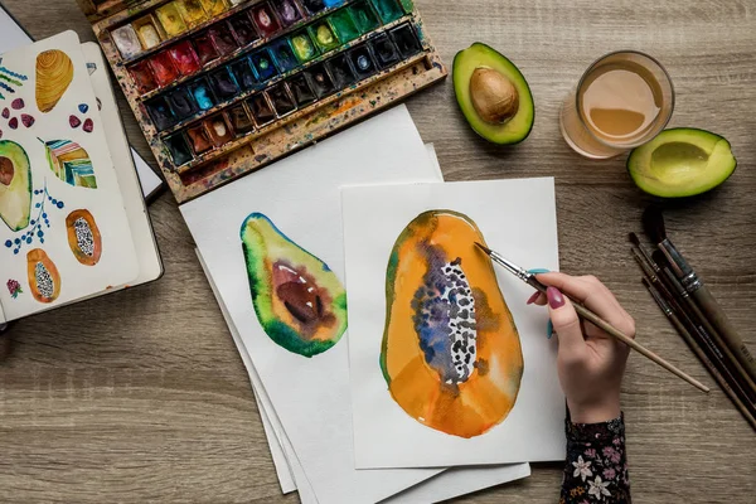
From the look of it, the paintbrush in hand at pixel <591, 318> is 0.710 metres from the camera.
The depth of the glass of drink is 0.743 metres.
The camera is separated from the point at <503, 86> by 0.734 metres.
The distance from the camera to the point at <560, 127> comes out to 0.767 metres.
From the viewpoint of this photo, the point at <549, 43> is 0.767 metres away.
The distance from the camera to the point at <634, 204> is 0.765 metres.
